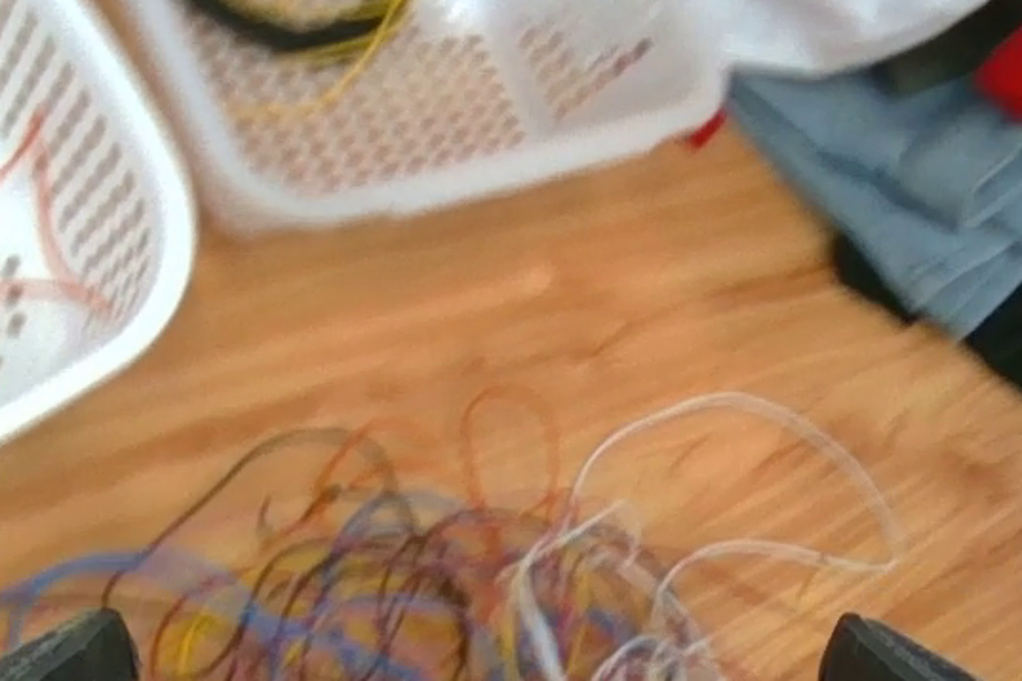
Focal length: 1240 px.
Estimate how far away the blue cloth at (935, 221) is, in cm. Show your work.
Real span ~ 13.8 cm
Opposite edges: (932, 88), (939, 323)
Apparent span = sqrt((939 - 932)**2 + (323 - 88)**2) = 235 px
Distance = focal length * real span / apparent span = 1240 * 13.8 / 235 = 72.8 cm
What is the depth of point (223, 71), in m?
0.567
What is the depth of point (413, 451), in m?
0.540
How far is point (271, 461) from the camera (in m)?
0.512
